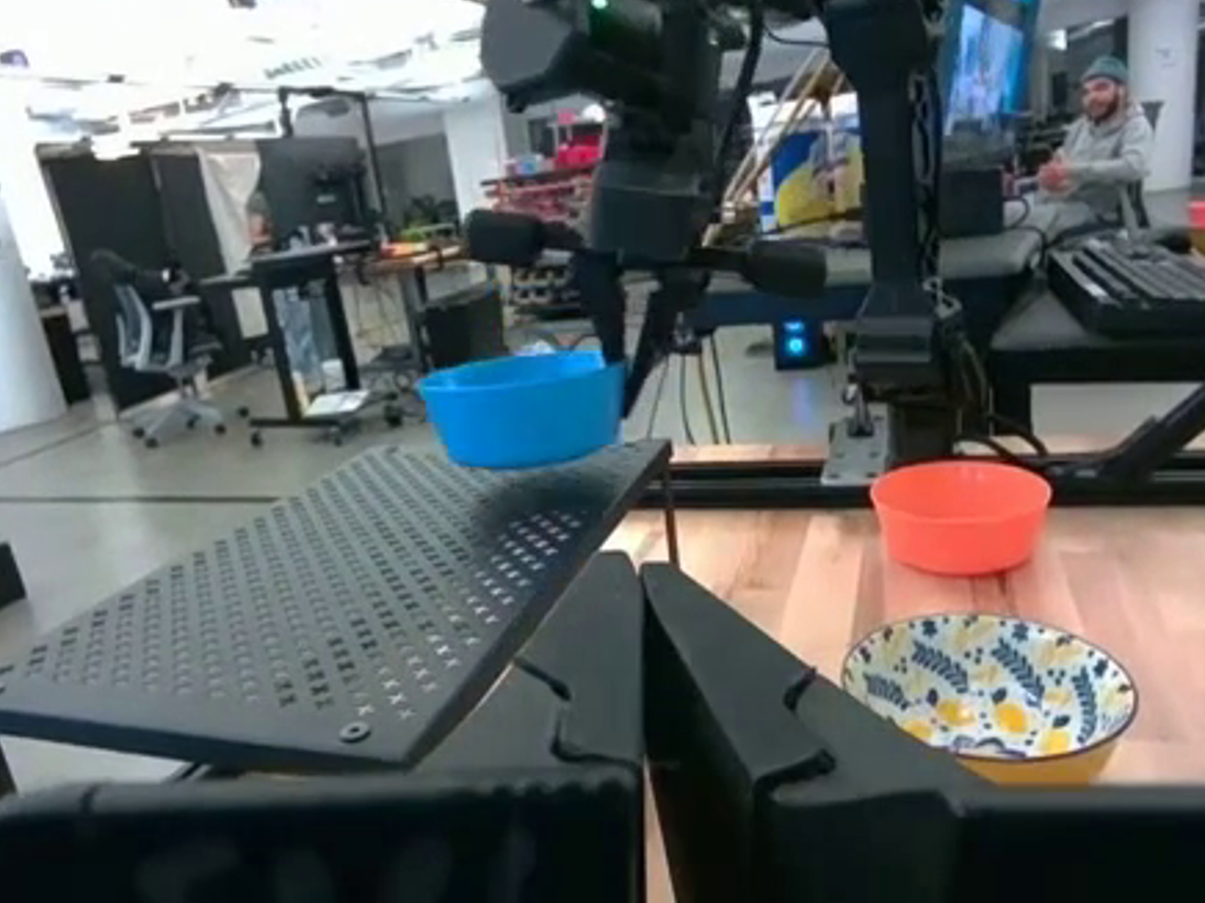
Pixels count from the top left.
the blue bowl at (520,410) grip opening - 10.9cm
